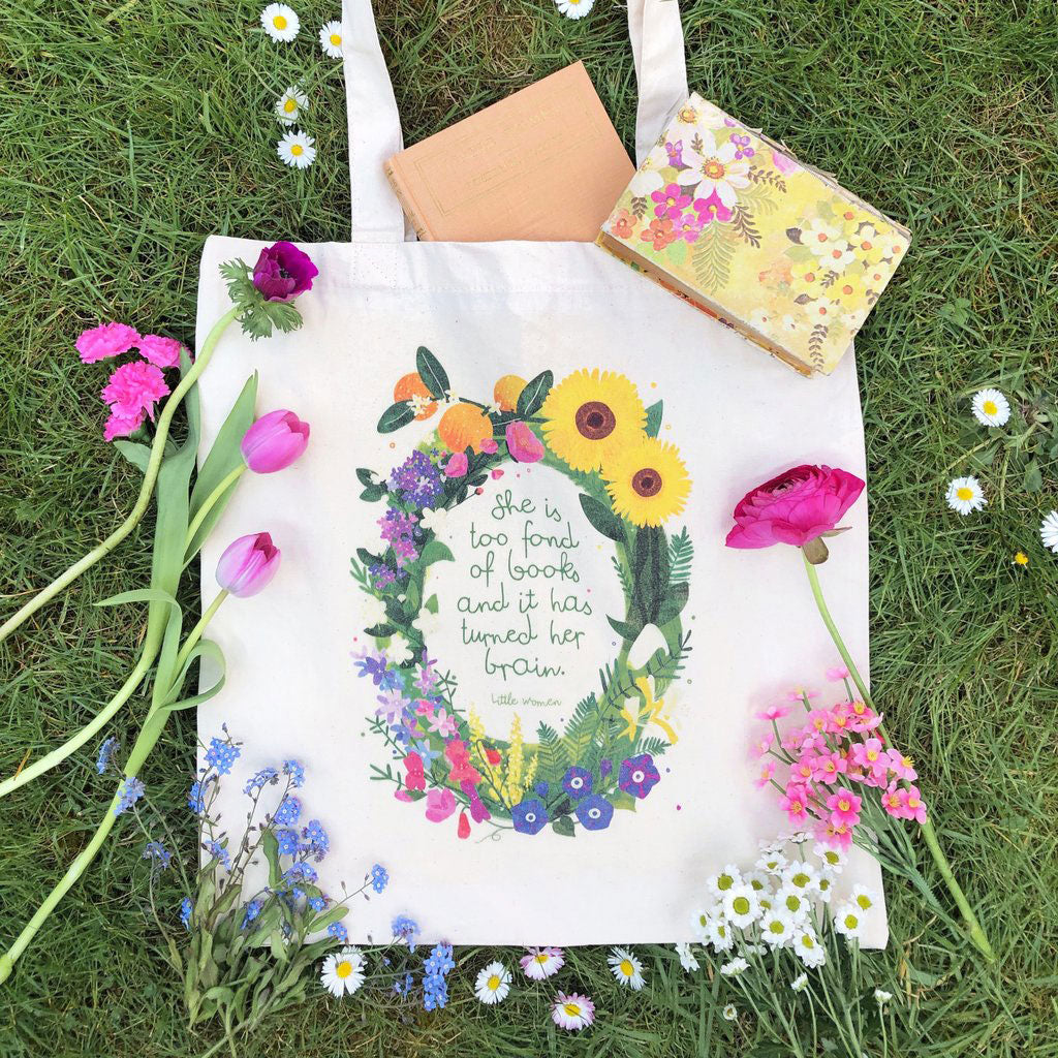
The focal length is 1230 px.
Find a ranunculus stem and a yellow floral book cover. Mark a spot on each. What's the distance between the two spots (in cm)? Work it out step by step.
Ranunculus stem: at (929, 823), depth ≈ 71.3 cm
Yellow floral book cover: at (754, 237), depth ≈ 69.3 cm
Difference in the image plane ≈ 35.0 cm
Depth difference = 71.3 - 69.3 = 2.0 cm
Distance = sqrt(difference in the image plane^2 + depth difference^2) = sqrt(35.0^2 + 2.0^2) = 35.1 cm
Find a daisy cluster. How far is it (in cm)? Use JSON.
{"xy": [776, 909], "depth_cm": 67.2}
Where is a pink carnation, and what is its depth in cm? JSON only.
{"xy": [134, 389], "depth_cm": 70.9}
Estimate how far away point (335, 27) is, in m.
0.74
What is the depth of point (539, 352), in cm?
71.6
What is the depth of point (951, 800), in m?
0.73
